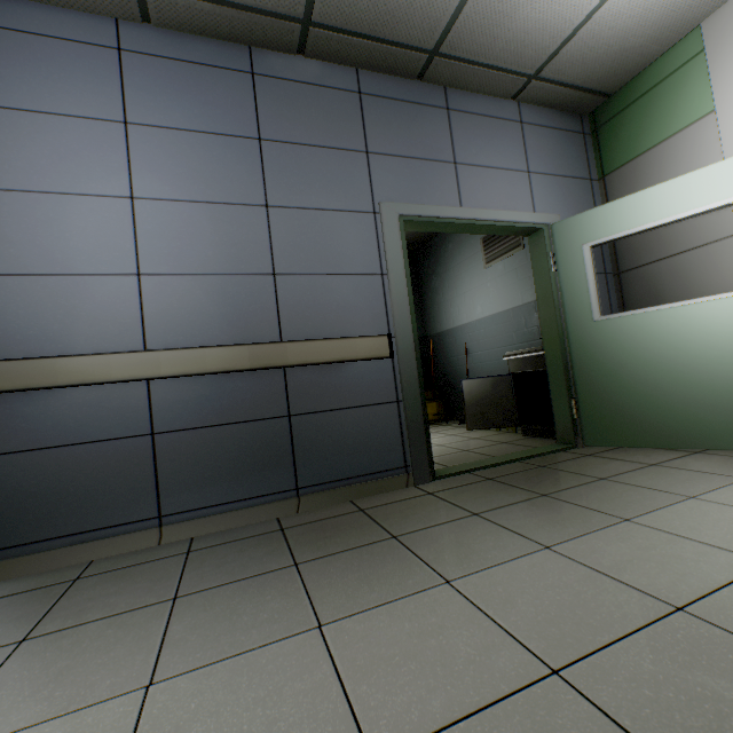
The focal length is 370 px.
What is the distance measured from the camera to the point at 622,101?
11.4 feet

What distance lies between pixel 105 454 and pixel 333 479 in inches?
54.1

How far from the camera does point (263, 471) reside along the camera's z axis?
94.3 inches

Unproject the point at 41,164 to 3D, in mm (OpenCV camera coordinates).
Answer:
(-1888, -1175, 2131)

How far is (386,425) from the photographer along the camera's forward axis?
272cm

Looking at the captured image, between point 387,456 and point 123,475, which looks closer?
point 123,475

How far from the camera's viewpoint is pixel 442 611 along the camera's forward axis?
1230 mm

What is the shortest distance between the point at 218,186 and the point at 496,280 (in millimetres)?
3956

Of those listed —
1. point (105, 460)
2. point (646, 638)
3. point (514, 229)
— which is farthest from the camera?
point (514, 229)

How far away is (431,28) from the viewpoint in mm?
2646

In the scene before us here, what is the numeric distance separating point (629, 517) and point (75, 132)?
373cm

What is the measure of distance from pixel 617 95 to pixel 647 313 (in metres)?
2.27

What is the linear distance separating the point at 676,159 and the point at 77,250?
457 centimetres

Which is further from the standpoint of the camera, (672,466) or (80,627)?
(672,466)

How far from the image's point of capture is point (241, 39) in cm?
257

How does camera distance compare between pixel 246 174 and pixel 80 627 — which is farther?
pixel 246 174

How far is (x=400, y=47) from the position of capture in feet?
9.14

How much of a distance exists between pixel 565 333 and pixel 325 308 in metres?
2.26

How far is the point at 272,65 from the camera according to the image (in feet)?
8.76

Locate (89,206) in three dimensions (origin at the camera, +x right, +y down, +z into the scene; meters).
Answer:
(-1.66, -0.96, 2.20)

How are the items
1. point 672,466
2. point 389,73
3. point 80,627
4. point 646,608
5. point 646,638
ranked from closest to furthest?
point 646,638 < point 646,608 < point 80,627 < point 672,466 < point 389,73

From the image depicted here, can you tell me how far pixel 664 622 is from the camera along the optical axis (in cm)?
106

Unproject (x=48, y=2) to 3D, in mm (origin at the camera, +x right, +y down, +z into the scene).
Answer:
(-1914, -2190, 2207)
